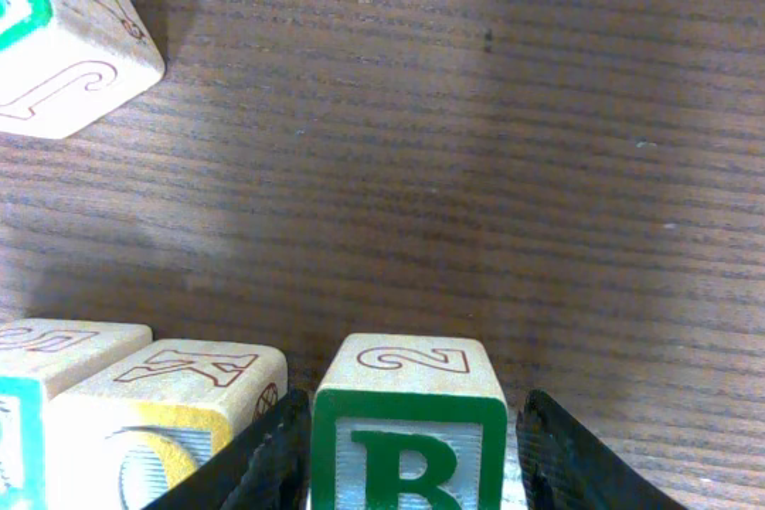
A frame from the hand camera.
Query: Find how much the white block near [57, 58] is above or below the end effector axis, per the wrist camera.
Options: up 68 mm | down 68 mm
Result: up 68 mm
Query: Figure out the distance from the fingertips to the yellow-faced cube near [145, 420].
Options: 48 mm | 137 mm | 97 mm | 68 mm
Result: 48 mm
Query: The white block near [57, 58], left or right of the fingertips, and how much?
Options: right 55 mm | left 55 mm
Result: left 55 mm
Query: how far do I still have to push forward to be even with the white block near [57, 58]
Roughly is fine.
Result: 7 mm
